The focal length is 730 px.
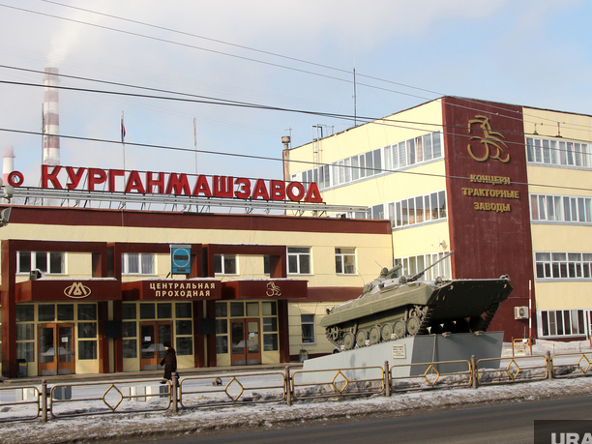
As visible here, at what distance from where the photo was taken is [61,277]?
111 ft

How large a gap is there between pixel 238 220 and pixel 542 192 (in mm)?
19014

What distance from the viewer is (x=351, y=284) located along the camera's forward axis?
41.2 metres

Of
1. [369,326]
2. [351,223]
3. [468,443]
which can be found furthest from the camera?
[351,223]

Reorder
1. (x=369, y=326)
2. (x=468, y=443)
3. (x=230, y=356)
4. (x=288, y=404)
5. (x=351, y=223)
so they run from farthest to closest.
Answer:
(x=351, y=223) → (x=230, y=356) → (x=369, y=326) → (x=288, y=404) → (x=468, y=443)

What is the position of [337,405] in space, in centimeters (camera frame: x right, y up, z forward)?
(104, -464, 1857)

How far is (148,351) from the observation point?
3385 cm

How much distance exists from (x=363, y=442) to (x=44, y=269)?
942 inches

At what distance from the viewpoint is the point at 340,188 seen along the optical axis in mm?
49906

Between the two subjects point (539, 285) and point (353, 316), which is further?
point (539, 285)

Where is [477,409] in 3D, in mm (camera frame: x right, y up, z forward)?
(4461, -4618, 18164)

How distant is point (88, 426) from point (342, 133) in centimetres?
3683

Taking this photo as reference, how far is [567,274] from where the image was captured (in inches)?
1757

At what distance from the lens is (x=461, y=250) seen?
41205mm

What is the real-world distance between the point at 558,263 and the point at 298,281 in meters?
18.1

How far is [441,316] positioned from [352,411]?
9321 millimetres

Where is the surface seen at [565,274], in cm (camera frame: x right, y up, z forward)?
(1624, -315, 4456)

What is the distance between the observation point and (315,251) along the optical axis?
4049 cm

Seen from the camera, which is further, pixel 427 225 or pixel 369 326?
pixel 427 225

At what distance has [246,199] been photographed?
3941cm

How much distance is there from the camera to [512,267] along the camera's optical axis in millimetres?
42537

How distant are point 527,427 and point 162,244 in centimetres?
2123

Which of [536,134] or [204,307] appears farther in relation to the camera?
[536,134]
